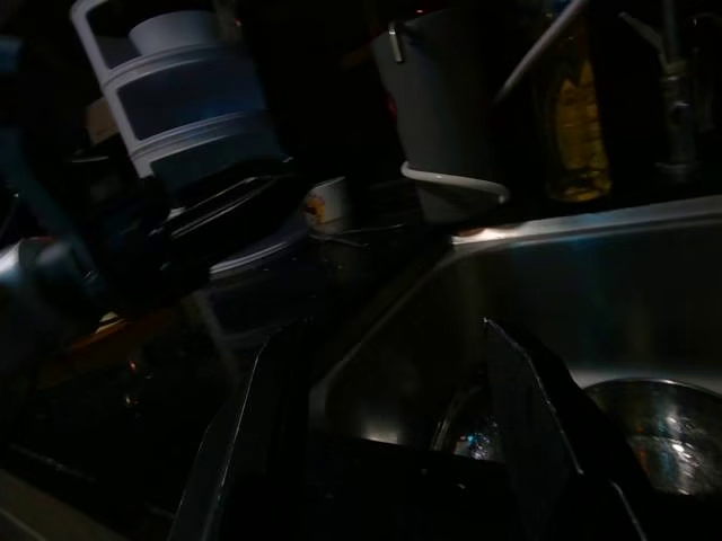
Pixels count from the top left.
Q1. In terms of distance to the camera, which is greater: pixel x=222, y=141 or pixel x=681, y=390?
A1. Pixel x=222, y=141

Q2. How far away does pixel x=461, y=449 sit from the point where this was shot, in inches? No need to be exact.
A2. 17in

Q3. farther from camera: pixel x=366, y=329 than pixel x=457, y=353?
A3. No

Q4. Is pixel x=668, y=410 more in the foreground than pixel x=437, y=174?
A4. Yes

